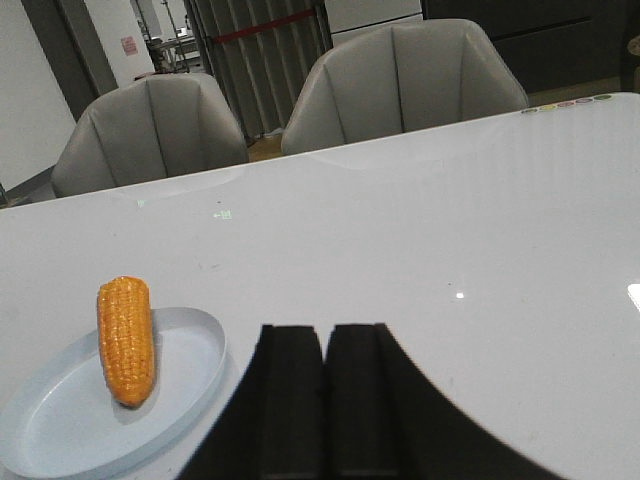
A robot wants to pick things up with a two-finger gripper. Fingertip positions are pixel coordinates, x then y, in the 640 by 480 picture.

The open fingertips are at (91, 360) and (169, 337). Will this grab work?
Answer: Yes

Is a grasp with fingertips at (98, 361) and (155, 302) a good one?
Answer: No

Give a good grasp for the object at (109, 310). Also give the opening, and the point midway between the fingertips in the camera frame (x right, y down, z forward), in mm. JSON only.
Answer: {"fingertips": [[93, 355], [165, 330]], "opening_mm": 63, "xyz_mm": [-163, 100, 432]}

